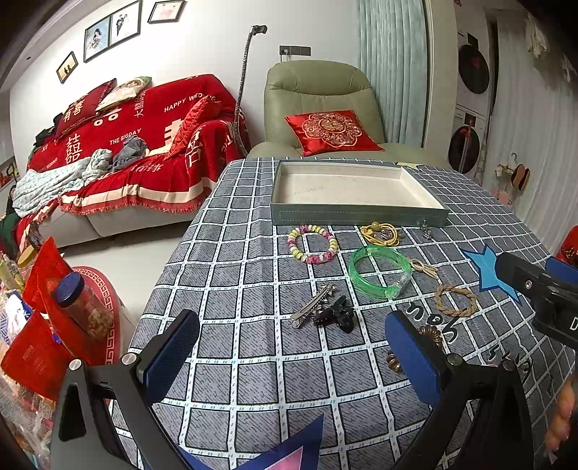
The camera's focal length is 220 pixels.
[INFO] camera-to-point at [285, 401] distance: 140 mm
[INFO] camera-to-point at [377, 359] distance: 162 mm
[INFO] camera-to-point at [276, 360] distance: 168 mm
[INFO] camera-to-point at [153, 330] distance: 178 mm
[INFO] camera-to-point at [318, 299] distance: 211 mm
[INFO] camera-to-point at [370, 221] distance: 312 mm
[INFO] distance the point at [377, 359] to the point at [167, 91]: 1832 mm
